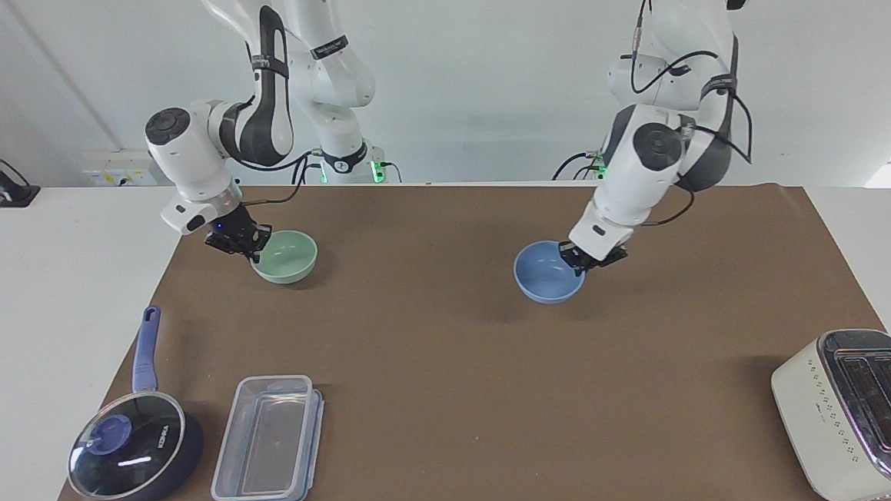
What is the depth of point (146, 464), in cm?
79.1
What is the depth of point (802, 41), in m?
1.616
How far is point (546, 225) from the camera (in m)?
1.173
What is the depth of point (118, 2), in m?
1.417
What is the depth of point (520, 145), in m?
1.932
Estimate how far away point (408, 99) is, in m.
1.732
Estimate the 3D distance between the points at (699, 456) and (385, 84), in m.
1.507
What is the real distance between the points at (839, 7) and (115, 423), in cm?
218.6
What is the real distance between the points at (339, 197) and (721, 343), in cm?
96.5
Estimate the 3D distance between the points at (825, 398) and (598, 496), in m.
0.408
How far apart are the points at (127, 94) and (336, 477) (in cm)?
165.1
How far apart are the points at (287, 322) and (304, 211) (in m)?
0.320
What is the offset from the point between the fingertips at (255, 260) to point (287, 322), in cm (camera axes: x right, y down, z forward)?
7.7, 13.3, -1.6
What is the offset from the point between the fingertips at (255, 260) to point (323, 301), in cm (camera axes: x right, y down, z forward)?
14.1, 9.0, 1.4
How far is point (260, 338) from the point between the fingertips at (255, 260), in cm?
17.2
